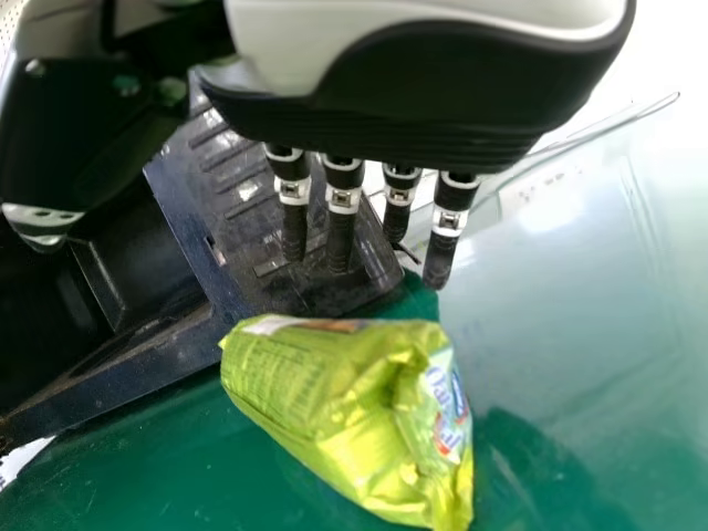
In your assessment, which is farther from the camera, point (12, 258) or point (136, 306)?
point (136, 306)

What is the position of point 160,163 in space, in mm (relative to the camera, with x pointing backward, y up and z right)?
(-276, 57, -156)

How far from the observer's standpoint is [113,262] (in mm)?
595

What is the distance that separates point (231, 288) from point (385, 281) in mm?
118

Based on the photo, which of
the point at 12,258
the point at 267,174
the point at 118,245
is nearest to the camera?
the point at 267,174

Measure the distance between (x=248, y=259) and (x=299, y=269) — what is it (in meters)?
0.036

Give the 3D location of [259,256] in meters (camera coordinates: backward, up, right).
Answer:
(-0.267, -0.012, -0.074)

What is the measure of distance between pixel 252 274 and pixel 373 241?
0.085m

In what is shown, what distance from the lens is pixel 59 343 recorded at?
0.462 metres

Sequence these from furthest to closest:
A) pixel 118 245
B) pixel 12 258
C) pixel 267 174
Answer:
pixel 118 245 > pixel 12 258 > pixel 267 174

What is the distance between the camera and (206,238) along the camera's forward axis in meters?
0.290

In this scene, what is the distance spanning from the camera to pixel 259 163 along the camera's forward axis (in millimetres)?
257

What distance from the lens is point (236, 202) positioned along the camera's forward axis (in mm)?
262

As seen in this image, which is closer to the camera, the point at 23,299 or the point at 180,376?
the point at 180,376

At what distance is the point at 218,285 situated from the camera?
296 millimetres

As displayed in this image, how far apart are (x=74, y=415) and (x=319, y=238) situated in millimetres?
300

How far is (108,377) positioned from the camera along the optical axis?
0.299 metres

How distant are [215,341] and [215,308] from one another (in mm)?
27

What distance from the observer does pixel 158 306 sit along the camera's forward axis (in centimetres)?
60.7

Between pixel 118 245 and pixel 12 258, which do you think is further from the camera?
pixel 118 245

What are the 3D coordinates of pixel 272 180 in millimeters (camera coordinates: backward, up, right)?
(-259, 38, -63)

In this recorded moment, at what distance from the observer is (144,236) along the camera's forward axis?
59.1 cm

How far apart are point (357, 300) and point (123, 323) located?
1.743 feet
